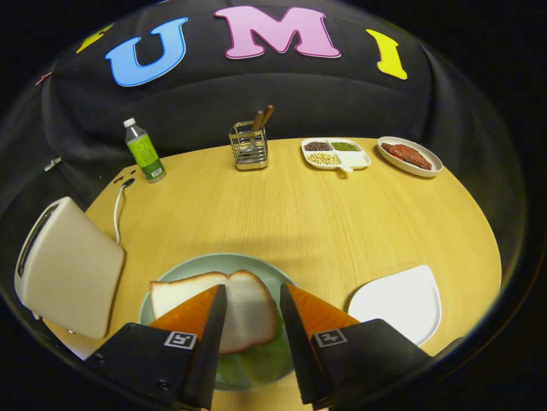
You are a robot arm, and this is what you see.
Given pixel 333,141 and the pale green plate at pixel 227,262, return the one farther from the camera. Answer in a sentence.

Comparing how far pixel 333,141 and the pale green plate at pixel 227,262 are from the camera, the farther is pixel 333,141.

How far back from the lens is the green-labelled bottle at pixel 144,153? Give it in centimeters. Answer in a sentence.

The green-labelled bottle at pixel 144,153 appears at a camera distance of 38.3 cm.

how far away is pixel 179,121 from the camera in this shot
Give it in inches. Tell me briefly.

The camera sees pixel 179,121 at a depth of 20.2 in.

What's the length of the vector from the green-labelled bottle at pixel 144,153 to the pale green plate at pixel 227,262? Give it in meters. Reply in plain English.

Straight-line distance, the green-labelled bottle at pixel 144,153 to the pale green plate at pixel 227,262: 0.404 m.

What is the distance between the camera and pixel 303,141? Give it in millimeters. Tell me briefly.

The camera is separated from pixel 303,141 by 489 mm.

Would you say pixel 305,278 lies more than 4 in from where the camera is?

Yes.

